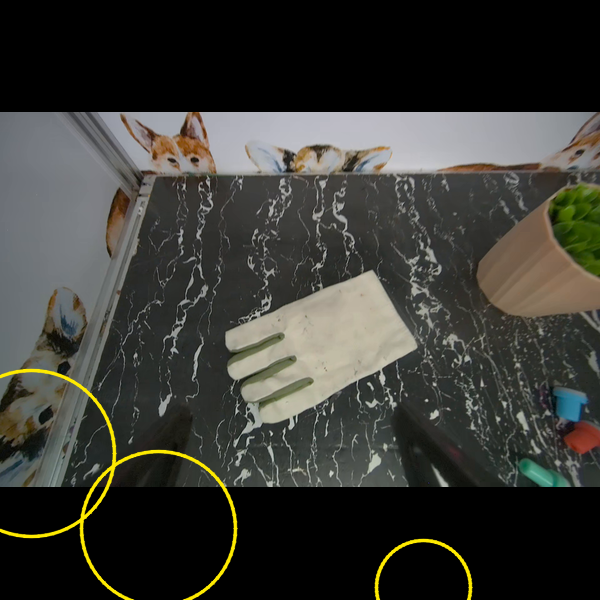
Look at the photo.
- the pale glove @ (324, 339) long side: 24.2 centimetres
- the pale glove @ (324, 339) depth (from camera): 30.3 centimetres
